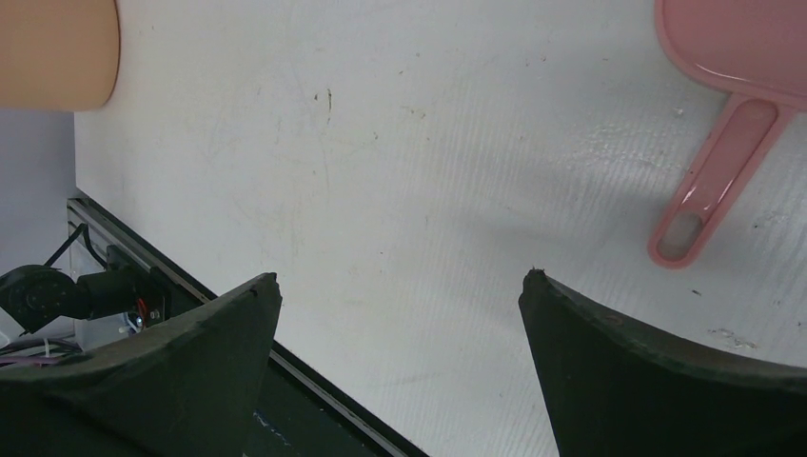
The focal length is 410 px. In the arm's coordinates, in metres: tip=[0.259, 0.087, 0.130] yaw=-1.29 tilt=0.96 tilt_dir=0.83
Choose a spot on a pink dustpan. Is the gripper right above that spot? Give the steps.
Pink dustpan: at (732, 40)
Going straight down, the gripper lands at: (520, 244)
Error right in the picture ≈ 0.093 m
Error up in the picture ≈ 0.095 m
Picture right, in the arm's axes = (cos(yaw), sin(yaw)) = (cos(-1.29), sin(-1.29)) = (0.277, -0.961)
Picture up, in the arm's axes = (-sin(yaw), cos(yaw)) = (0.961, 0.277)
Move = error right · picture right + error up · picture up = 0.093 · (0.277, -0.961) + 0.095 · (0.961, 0.277) = (0.117, -0.063) m
New position = tip + move = (0.259, 0.087) + (0.117, -0.063) = (0.376, 0.024) m
Distance to move = √(0.117² + (-0.063)²) = 0.133 m
Lined up (within 0.02 m)? 0.133 ≥ 0.02, so no
